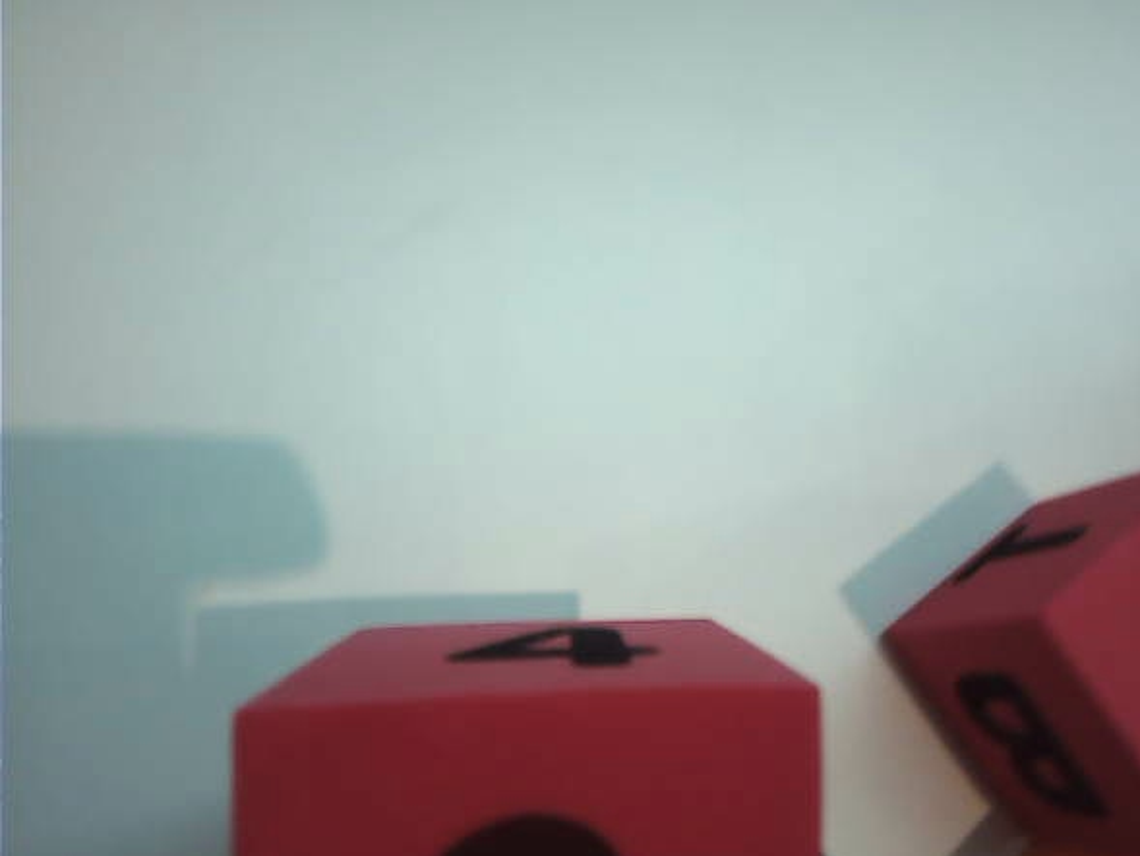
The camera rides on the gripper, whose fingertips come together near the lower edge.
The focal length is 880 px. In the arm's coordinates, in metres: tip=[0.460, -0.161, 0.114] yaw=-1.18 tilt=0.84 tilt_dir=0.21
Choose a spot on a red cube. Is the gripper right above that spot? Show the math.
Red cube: at (604, 775)
Spot straight below the gripper: (550, 819)
Gap right in the image ≈ 0.002 m
Gap up in the image ≈ 0.005 m
Image right, in the arm's axes = (cos(yaw), sin(yaw)) = (cos(-1.18), sin(-1.18)) = (0.381, -0.925)
Image up, in the arm's axes = (-sin(yaw), cos(yaw)) = (0.925, 0.381)
Move = gap right · image right + gap up · image up = 0.002 · (0.381, -0.925) + 0.005 · (0.925, 0.381) = (0.005, 0.000) m
New position = tip + move = (0.460, -0.161) + (0.005, 0.000) = (0.465, -0.161) m
Distance to move = √(0.005² + 0.000²) = 0.005 m
Lined up (within 0.02 m)? 0.005 < 0.02, so yes
